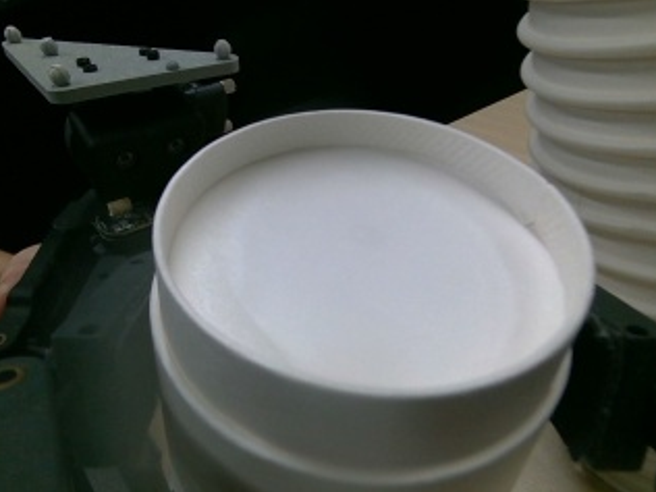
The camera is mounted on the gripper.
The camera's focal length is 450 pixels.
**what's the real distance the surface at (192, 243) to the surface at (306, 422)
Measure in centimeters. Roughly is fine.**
4 centimeters

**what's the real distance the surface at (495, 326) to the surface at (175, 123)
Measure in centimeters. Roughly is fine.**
13 centimeters

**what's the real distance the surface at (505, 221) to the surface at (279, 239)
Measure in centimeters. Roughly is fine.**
4 centimeters

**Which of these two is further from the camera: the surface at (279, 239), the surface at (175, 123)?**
the surface at (175, 123)

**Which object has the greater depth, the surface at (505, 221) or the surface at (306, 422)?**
the surface at (505, 221)

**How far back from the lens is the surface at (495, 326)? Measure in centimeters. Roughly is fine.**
7 centimeters

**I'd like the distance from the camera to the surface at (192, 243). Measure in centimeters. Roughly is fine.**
7 centimeters

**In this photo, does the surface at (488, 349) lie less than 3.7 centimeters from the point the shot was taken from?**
nope

